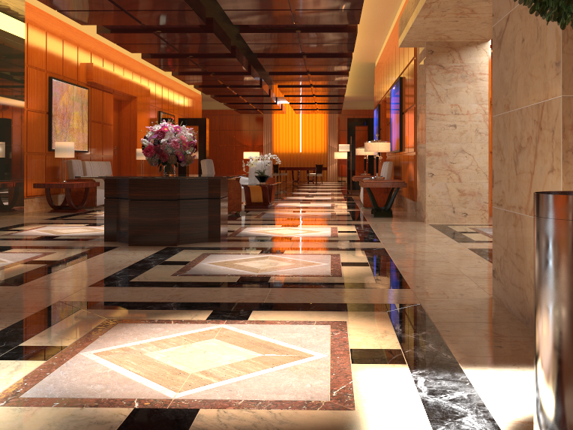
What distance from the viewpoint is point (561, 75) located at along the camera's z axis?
3.00 m

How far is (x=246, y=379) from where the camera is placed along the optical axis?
9.10ft

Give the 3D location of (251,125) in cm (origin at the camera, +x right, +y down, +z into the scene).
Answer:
(-183, -467, 3464)

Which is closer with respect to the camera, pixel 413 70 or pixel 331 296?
pixel 331 296

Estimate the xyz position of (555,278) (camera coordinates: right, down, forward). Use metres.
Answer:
(0.80, 0.19, 1.96)

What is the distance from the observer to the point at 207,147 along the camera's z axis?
2346 cm

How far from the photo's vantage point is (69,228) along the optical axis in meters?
9.19

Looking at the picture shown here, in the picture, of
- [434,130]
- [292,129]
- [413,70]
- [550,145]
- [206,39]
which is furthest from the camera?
[292,129]

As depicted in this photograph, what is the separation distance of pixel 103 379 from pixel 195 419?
62cm

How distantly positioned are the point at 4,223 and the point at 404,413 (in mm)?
8918

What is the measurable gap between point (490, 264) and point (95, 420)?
4.24 metres

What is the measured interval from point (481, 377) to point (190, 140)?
572cm

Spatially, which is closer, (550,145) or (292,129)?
(550,145)

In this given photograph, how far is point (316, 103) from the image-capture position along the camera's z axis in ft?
86.2

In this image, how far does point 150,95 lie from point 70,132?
651 cm

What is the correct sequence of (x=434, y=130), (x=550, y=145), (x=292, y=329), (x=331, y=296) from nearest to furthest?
(x=550, y=145)
(x=292, y=329)
(x=331, y=296)
(x=434, y=130)

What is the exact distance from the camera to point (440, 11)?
7834mm

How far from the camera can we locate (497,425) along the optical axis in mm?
2270

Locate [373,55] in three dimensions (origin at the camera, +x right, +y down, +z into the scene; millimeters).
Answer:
(2648, -4817, 19766)

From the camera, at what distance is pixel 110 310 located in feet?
13.4

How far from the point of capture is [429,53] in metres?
9.80

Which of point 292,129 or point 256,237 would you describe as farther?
point 292,129

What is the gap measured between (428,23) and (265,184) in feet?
17.3
